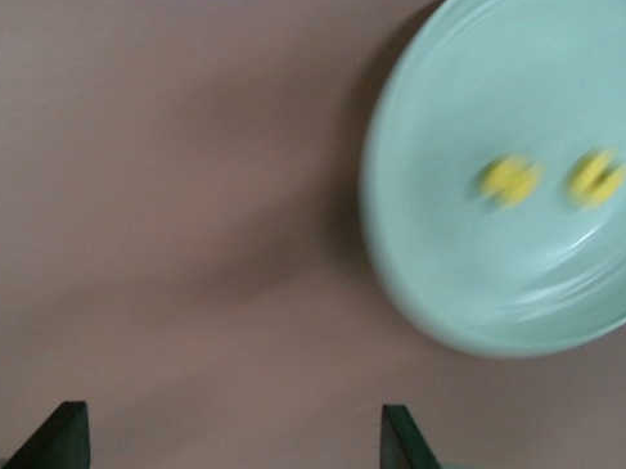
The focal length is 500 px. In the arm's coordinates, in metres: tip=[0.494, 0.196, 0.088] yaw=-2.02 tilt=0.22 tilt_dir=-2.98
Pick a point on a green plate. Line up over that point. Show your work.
Green plate: pixel (546, 62)
Going straight down, the gripper lands at: (225, 298)
Offset right in the picture ≈ 0.155 m
Offset up in the picture ≈ 0.113 m
Picture right, in the arm's axes = (cos(yaw), sin(yaw)) = (cos(-2.02), sin(-2.02)) = (-0.434, -0.901)
Picture up, in the arm's axes = (-sin(yaw), cos(yaw)) = (0.901, -0.434)
Move = offset right × picture right + offset up × picture up = 0.155 × (-0.434, -0.901) + 0.113 × (0.901, -0.434) = (0.035, -0.189) m
Goal = tip + move = (0.494, 0.196) + (0.035, -0.189) = (0.529, 0.007) m
Length of the move = √(0.035² + (-0.189)²) = 0.192 m
Lined up already (within 0.02 m)? 0.192 ≥ 0.02, so no
